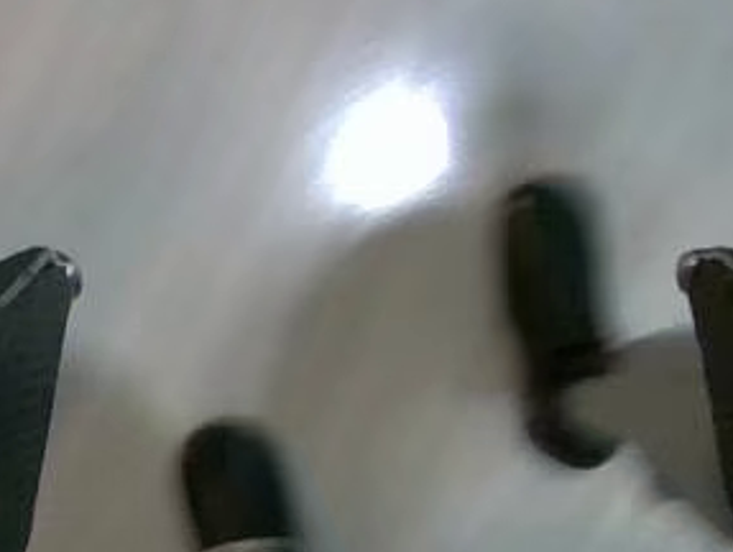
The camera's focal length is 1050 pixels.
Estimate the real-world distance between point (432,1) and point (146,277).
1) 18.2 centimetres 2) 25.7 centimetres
2
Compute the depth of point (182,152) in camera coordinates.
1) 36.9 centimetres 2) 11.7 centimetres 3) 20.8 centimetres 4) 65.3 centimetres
4
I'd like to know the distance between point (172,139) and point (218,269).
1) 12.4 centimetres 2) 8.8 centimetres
2
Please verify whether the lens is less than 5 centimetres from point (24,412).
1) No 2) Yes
1
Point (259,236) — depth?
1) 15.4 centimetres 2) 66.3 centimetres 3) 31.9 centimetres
2
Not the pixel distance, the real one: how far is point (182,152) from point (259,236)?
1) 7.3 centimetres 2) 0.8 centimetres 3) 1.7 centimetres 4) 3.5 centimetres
1
